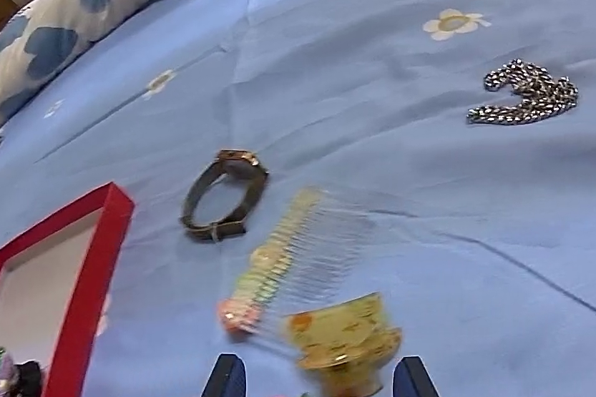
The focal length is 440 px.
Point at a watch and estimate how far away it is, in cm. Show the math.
Location: (233, 163)
Edge pixels: (203, 241), (243, 150)
Apparent size = √((243 − 203)² + (241 − 150)²) = 99 px
Physical size ≈ 6.2 cm
Depth = focal length × physical size / apparent size = 440 × 6.2 / 99 = 27.6 cm
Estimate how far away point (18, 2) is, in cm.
130.1
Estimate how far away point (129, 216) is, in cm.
32.4
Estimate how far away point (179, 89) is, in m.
0.417
